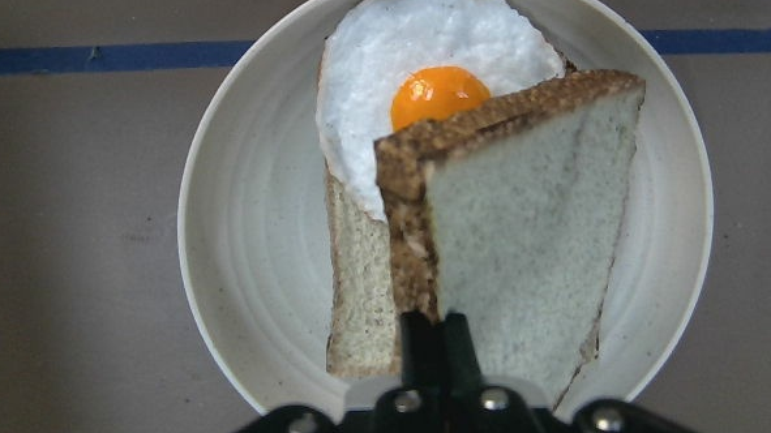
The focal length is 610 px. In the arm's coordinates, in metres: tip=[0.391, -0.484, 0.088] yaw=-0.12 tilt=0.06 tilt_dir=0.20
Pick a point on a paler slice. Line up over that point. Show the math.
Paler slice: at (359, 316)
Going straight down, the gripper lands at: (405, 250)
Offset right in the picture ≈ -0.020 m
Offset up in the picture ≈ -0.020 m
Picture right, in the arm's axes = (cos(yaw), sin(yaw)) = (cos(-0.12), sin(-0.12)) = (0.993, -0.120)
Picture up, in the arm's axes = (-sin(yaw), cos(yaw)) = (0.120, 0.993)
Move = offset right × picture right + offset up × picture up = -0.020 × (0.993, -0.120) + (-0.020) × (0.120, 0.993) = (-0.022, -0.017) m
New position = tip + move = (0.391, -0.484) + (-0.022, -0.017) = (0.369, -0.501) m
Distance to move = √((-0.022)² + (-0.017)²) = 0.028 m
Already lined up (within 0.02 m)? 0.028 ≥ 0.02, so no
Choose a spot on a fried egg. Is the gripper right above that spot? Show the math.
Fried egg: at (424, 74)
Going straight down, the gripper lands at: (405, 250)
Offset right in the picture ≈ 0.005 m
Offset up in the picture ≈ 0.072 m
Picture right, in the arm's axes = (cos(yaw), sin(yaw)) = (cos(-0.12), sin(-0.12)) = (0.993, -0.120)
Picture up, in the arm's axes = (-sin(yaw), cos(yaw)) = (0.120, 0.993)
Move = offset right × picture right + offset up × picture up = 0.005 × (0.993, -0.120) + 0.072 × (0.120, 0.993) = (0.014, 0.071) m
New position = tip + move = (0.391, -0.484) + (0.014, 0.071) = (0.405, -0.413) m
Distance to move = √(0.014² + 0.071²) = 0.072 m
Lined up (within 0.02 m)? 0.072 ≥ 0.02, so no
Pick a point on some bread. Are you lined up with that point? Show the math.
Bread: at (530, 210)
Going straight down, the gripper lands at: (405, 250)
Offset right in the picture ≈ 0.025 m
Offset up in the picture ≈ 0.038 m
Picture right, in the arm's axes = (cos(yaw), sin(yaw)) = (cos(-0.12), sin(-0.12)) = (0.993, -0.120)
Picture up, in the arm's axes = (-sin(yaw), cos(yaw)) = (0.120, 0.993)
Move = offset right × picture right + offset up × picture up = 0.025 × (0.993, -0.120) + 0.038 × (0.120, 0.993) = (0.029, 0.035) m
New position = tip + move = (0.391, -0.484) + (0.029, 0.035) = (0.420, -0.449) m
Distance to move = √(0.029² + 0.035²) = 0.045 m
Lined up (within 0.02 m)? 0.045 ≥ 0.02, so no
